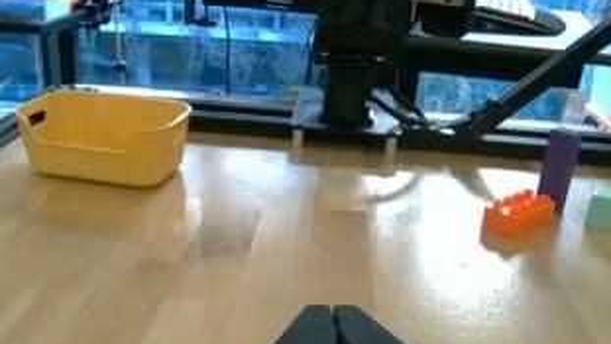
In this image, the depth of the surface at 558,12 is roughly 59 inches.
Between the surface at 167,343 and the surface at 568,48, the one that comes first in depth is the surface at 167,343.
The vector from the surface at 555,160 to the surface at 558,12 has a length of 40 inches.
Measured in 3D, the distance from the surface at 260,197 to the surface at 568,48 is 15 inches.
The distance from the camera to the surface at 85,215 is 21 inches.
Seen from the camera, the surface at 124,172 lies at a depth of 23 inches.
